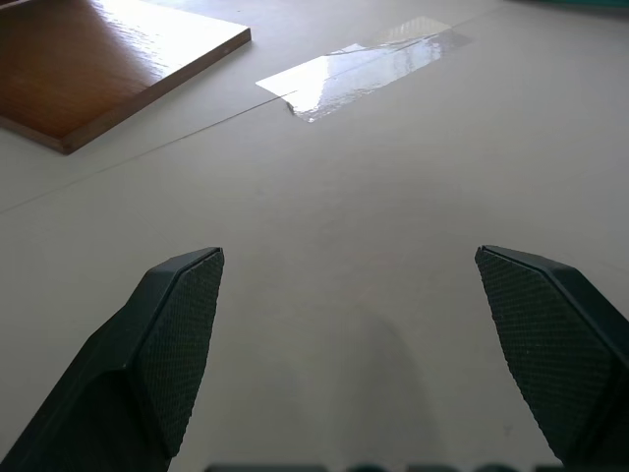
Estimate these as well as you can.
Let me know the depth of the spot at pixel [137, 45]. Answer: about 271 millimetres
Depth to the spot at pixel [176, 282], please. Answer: about 74 millimetres
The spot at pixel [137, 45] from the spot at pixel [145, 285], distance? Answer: about 263 millimetres
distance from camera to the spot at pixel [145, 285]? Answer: about 73 millimetres
